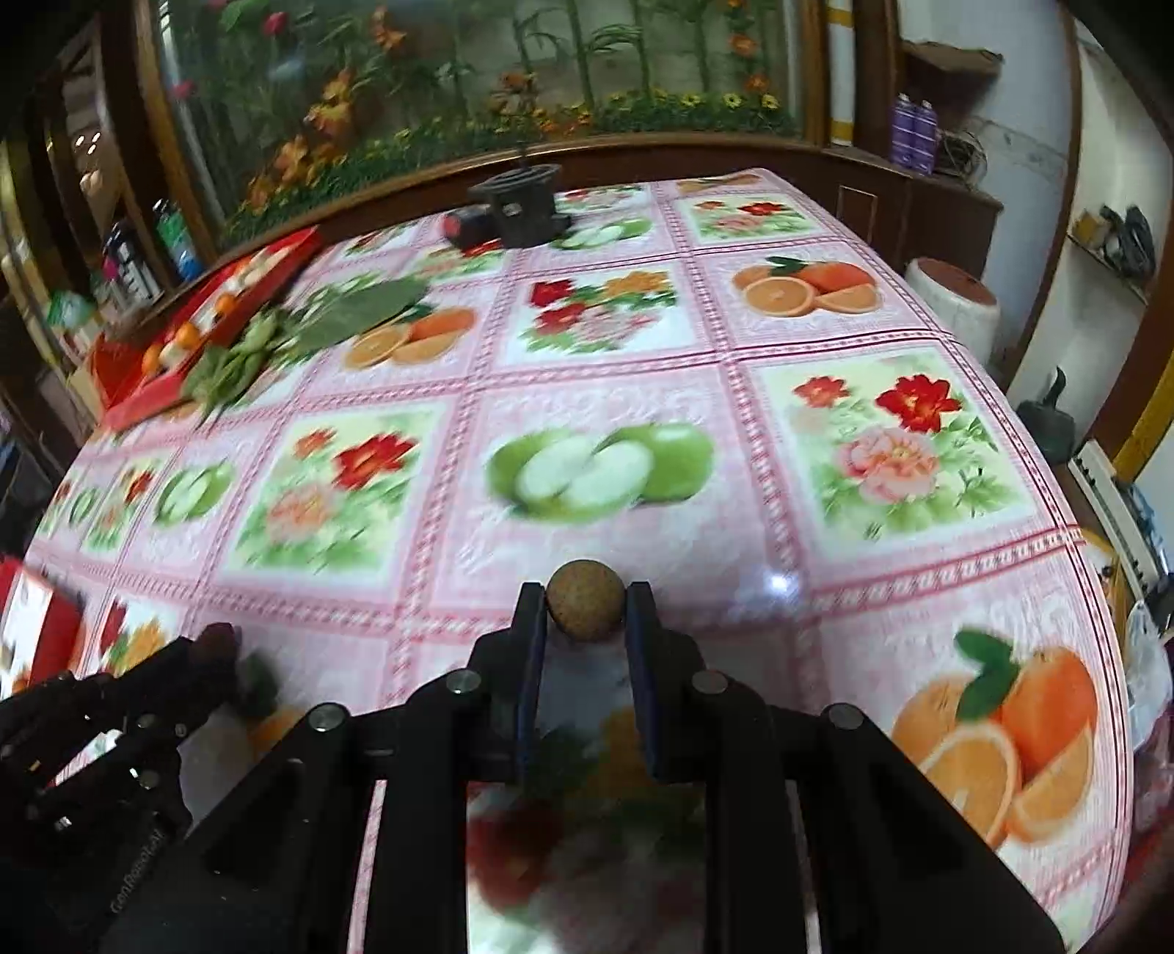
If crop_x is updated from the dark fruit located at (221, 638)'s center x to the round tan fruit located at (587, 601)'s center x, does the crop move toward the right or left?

right

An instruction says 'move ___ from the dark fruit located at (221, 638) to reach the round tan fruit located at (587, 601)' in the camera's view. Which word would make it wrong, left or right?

left

